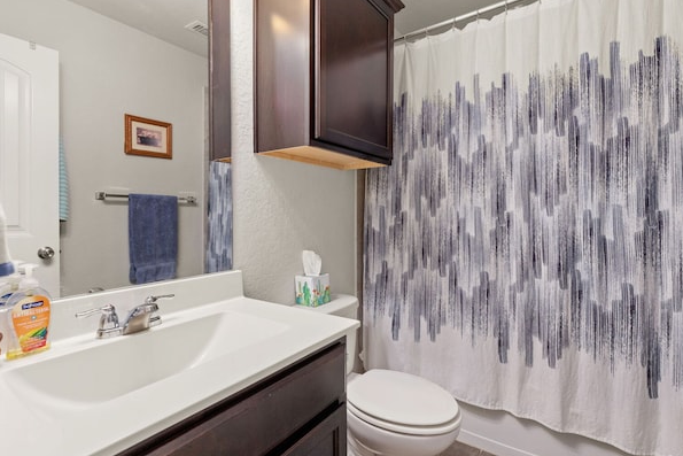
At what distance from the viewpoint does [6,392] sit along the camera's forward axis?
2.03ft

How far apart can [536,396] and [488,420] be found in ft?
0.96

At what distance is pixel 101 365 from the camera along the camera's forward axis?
32.0 inches

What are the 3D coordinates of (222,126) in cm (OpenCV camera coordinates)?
(-44, -38, 126)

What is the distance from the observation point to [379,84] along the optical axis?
1532 mm

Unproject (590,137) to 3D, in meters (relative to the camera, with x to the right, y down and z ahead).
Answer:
(1.03, -0.38, 1.37)

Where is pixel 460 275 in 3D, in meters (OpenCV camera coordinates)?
(0.60, 0.24, 1.68)

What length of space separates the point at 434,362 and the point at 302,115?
1411 mm

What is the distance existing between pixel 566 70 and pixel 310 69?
1.11 m

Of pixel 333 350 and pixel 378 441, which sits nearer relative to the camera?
pixel 333 350

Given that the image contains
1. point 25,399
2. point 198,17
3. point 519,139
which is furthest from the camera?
point 519,139

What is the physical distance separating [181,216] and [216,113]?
40cm

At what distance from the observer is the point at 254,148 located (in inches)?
52.6

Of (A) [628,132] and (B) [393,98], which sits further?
(B) [393,98]

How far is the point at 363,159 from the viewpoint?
58.8 inches

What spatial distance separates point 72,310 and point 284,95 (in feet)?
3.01

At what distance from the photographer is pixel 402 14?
1.97 meters

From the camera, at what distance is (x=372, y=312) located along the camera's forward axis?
2000mm

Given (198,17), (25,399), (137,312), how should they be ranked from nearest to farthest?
(25,399) → (137,312) → (198,17)

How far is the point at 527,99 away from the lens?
4.91ft

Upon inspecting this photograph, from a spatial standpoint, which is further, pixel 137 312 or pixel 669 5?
pixel 669 5

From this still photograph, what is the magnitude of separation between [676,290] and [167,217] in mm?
1847

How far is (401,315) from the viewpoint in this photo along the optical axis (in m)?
1.89
